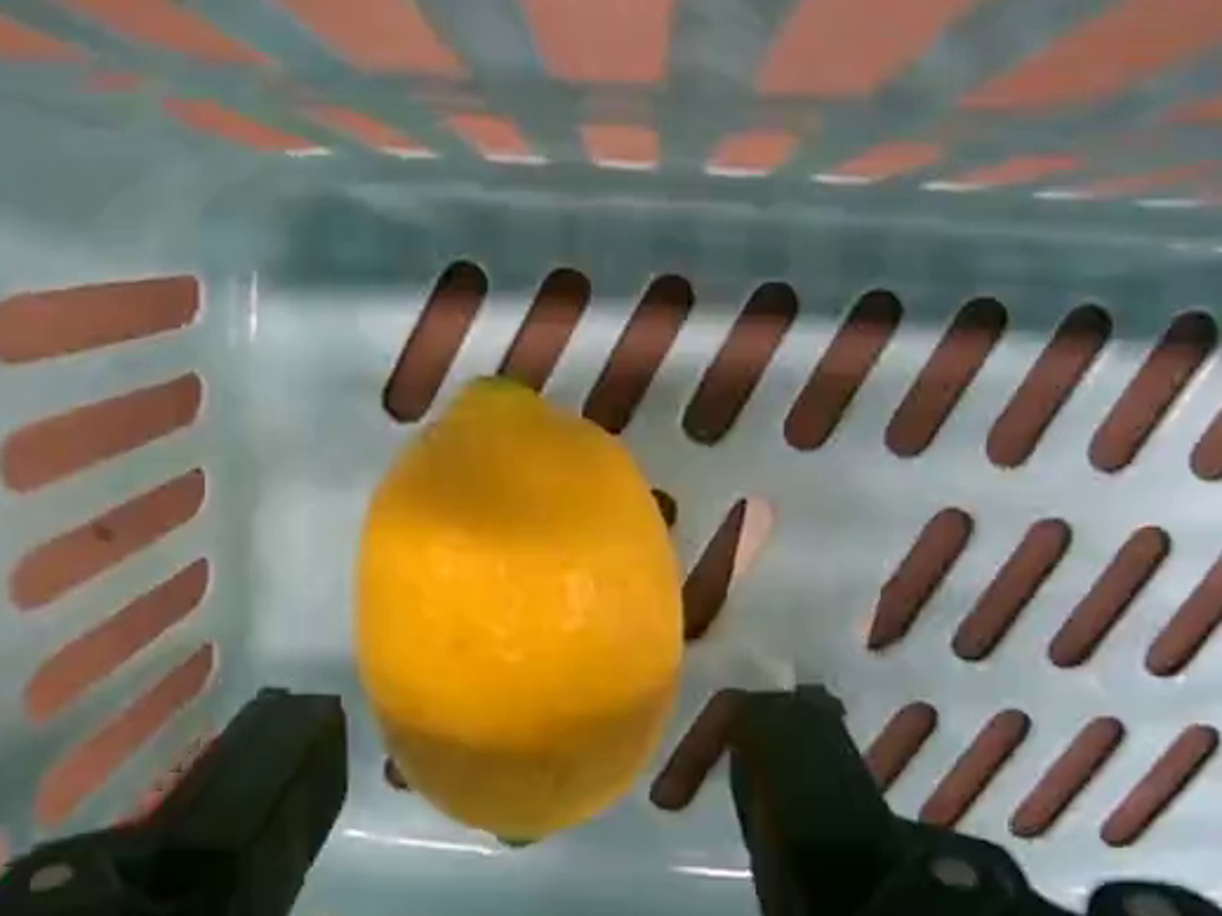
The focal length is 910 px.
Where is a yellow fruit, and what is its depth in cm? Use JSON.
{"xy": [521, 636], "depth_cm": 14.6}
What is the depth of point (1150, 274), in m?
0.186
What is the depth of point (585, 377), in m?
0.197
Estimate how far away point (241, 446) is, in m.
0.193
